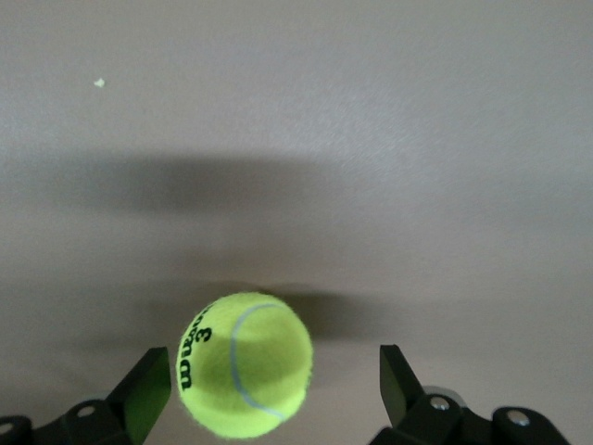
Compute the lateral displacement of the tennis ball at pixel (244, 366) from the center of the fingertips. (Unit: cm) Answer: 1.2 cm to the left.
